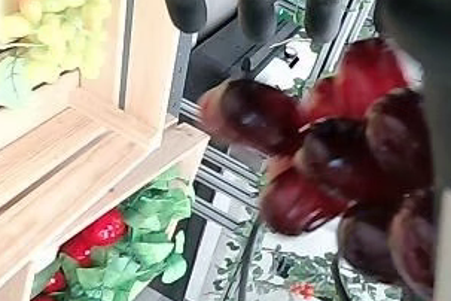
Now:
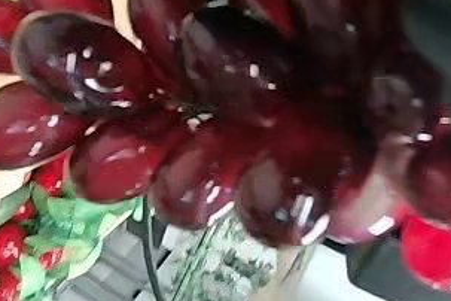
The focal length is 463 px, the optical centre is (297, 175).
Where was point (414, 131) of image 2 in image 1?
moved
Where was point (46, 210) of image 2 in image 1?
[76, 281]
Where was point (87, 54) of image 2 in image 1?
moved
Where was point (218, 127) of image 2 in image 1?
moved
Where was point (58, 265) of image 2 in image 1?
out of view
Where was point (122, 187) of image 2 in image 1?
moved
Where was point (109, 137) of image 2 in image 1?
moved
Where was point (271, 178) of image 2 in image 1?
moved
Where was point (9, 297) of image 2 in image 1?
out of view
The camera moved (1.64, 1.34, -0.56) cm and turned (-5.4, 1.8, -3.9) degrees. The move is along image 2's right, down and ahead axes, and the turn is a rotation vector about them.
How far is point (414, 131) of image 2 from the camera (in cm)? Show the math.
Same point in image 1: it moved, so can't triangulate
Depth by eye ≈ 9.9 cm
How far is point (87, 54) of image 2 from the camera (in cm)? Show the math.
Same point in image 1: it moved, so can't triangulate
Depth by eye ≈ 10.9 cm
